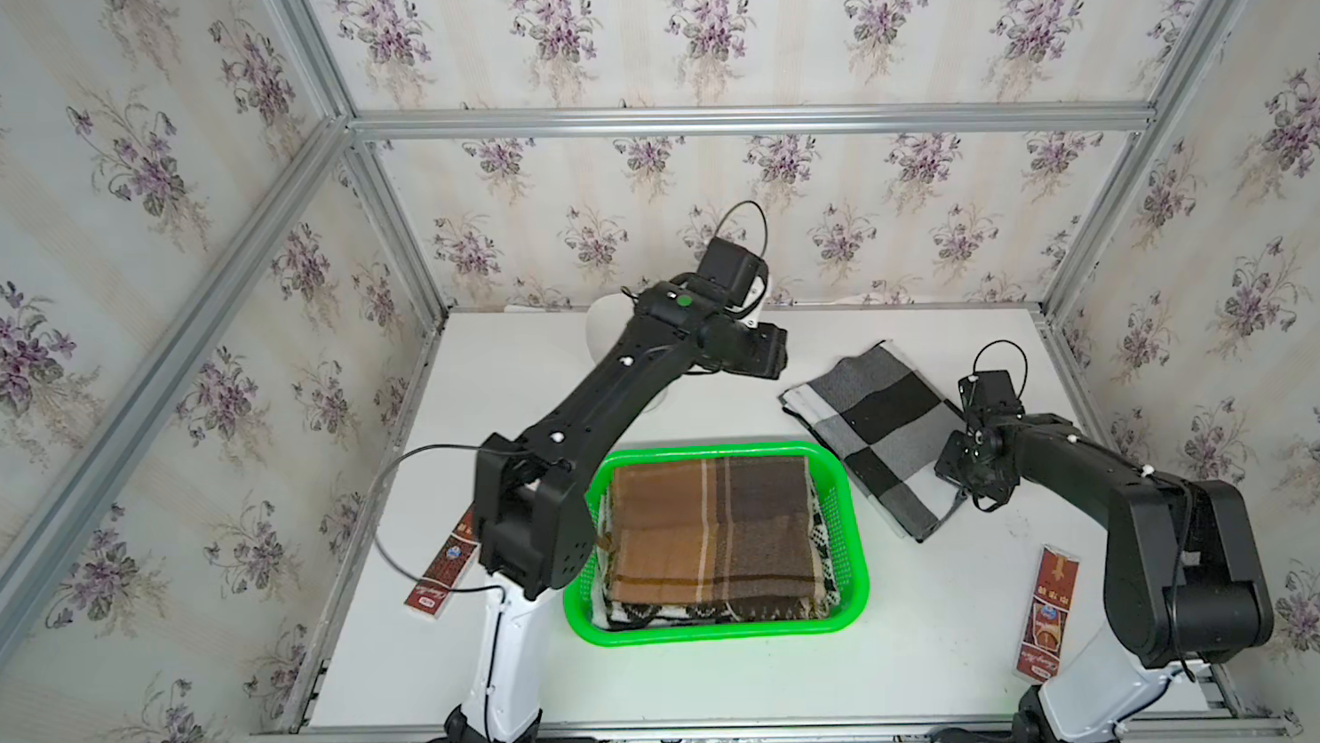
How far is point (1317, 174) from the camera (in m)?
0.754
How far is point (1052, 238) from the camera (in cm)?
116.8
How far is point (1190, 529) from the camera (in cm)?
52.4
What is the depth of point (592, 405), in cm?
56.4
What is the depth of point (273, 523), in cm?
84.2
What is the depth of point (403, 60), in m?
0.909
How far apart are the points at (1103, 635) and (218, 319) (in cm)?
91.7
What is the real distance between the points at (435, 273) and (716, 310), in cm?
77.9
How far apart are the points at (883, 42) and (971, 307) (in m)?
0.554
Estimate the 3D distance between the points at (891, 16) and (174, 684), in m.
1.164
